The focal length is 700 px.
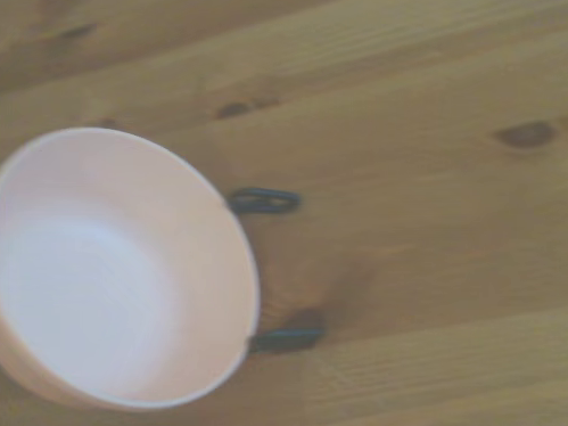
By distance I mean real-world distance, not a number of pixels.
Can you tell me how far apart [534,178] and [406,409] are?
0.122m

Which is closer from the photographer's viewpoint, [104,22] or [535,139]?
[535,139]

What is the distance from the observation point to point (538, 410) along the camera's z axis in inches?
11.50

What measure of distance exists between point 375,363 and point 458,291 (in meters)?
0.051

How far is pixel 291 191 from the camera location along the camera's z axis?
0.365m

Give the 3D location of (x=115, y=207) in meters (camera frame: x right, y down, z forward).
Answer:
(-0.080, -0.002, 0.339)

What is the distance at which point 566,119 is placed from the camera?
0.329m

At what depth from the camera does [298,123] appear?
0.378m

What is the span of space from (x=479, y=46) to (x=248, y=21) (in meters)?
0.137

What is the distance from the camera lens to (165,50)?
0.432 meters

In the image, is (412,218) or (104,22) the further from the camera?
(104,22)

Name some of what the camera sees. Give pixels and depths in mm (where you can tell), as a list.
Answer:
- rack [263, 201]: 368 mm
- bowl [109, 269]

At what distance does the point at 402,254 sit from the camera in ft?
1.089

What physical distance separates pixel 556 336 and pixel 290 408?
0.408 feet

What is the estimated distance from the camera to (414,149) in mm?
349

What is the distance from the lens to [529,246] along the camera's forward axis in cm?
31.4

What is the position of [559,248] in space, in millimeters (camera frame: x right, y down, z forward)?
(123, 16, 309)
